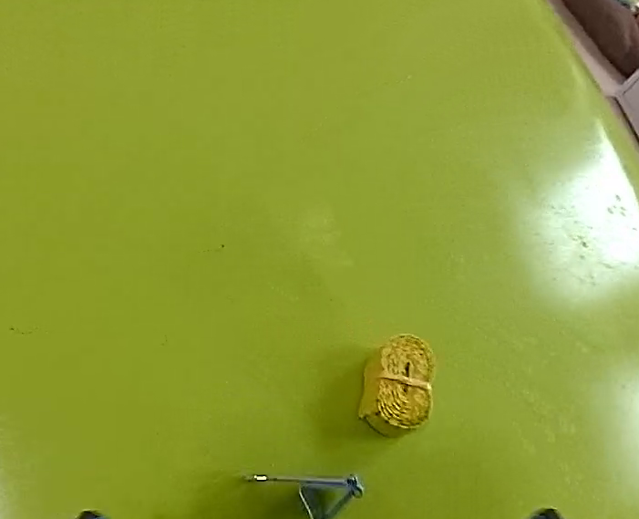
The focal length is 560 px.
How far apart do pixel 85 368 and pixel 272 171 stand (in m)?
0.095

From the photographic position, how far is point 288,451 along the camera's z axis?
15.6 centimetres

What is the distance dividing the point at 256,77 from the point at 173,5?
0.059m

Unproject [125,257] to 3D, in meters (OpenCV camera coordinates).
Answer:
(-0.061, -0.002, 0.170)

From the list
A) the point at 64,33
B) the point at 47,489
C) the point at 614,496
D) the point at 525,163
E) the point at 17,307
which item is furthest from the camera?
the point at 525,163

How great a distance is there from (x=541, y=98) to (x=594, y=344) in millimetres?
139

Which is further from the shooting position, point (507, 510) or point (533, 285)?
point (533, 285)

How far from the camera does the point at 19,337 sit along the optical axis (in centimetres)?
14.9

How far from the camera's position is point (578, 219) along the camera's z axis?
0.794 ft

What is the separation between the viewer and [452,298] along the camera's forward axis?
0.198 m

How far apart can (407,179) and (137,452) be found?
0.464 feet

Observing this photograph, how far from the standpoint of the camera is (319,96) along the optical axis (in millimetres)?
227

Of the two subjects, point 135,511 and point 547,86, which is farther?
point 547,86

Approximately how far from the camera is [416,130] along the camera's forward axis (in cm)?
23.3

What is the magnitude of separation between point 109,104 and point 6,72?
50mm

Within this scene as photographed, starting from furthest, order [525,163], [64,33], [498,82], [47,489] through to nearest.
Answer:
1. [498,82]
2. [525,163]
3. [64,33]
4. [47,489]

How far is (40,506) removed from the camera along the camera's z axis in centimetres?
12.9

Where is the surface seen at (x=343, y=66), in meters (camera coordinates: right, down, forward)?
(0.010, -0.087, 0.240)

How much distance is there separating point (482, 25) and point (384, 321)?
0.206m

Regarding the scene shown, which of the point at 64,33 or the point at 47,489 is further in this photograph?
the point at 64,33

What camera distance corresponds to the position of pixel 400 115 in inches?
9.25

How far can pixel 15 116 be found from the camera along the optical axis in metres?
0.185

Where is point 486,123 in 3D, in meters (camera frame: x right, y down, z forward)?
(0.077, -0.066, 0.251)
